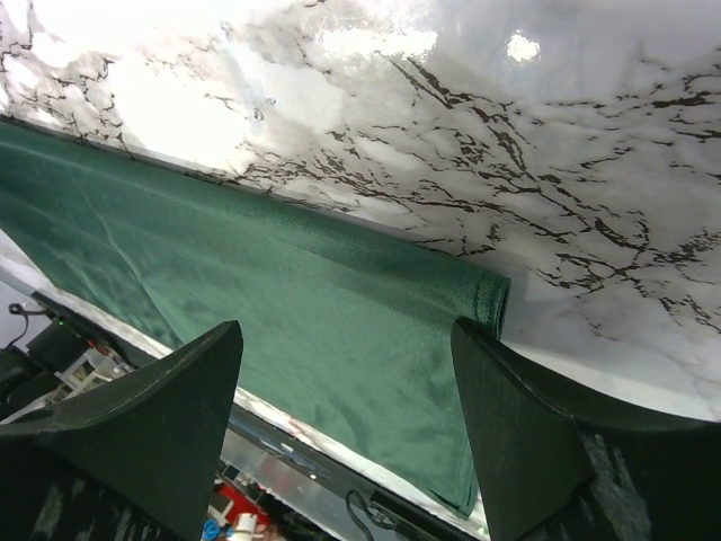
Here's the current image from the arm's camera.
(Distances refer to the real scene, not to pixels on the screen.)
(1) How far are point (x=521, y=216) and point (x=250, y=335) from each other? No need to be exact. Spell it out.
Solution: Eight inches.
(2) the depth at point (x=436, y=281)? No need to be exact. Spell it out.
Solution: Five inches.
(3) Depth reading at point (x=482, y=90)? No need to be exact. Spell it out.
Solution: Three inches.
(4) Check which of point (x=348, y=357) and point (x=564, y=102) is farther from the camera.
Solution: Point (x=348, y=357).
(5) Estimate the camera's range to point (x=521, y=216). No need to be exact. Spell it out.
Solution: Four inches.
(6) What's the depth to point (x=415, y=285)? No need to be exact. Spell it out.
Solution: Six inches.
